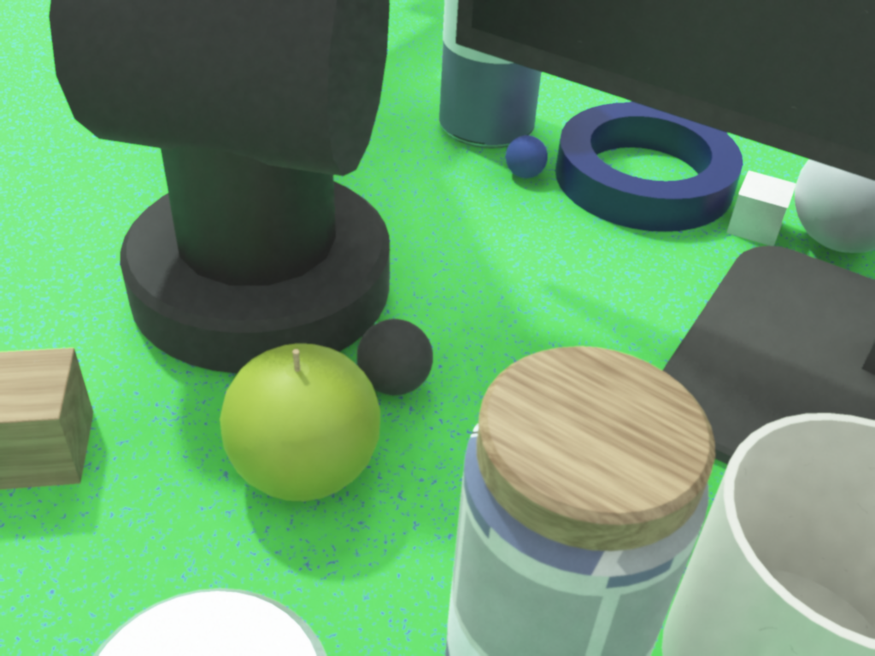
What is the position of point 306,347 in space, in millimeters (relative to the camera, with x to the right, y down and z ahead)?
(-55, 8, 387)

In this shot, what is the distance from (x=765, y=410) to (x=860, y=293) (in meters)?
0.12

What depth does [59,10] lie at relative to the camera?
363 millimetres

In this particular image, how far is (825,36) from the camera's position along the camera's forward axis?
37.5cm

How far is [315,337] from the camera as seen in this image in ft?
1.47

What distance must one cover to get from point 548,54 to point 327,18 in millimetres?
139

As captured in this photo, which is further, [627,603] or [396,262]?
[396,262]

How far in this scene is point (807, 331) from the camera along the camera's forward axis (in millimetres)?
482

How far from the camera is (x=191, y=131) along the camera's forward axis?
38.5cm

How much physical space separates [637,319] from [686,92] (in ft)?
0.42

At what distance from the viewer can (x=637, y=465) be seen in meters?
0.23

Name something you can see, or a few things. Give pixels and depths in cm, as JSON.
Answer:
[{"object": "ball", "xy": [526, 156], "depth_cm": 57.6}]

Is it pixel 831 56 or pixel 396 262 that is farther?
pixel 396 262

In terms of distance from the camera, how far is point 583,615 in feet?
0.81

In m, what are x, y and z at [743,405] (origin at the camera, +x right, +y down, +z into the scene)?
(0.145, 0.037, 0.441)

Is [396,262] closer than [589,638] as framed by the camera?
No

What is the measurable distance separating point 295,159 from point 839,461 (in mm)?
243

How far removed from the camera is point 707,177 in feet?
1.84
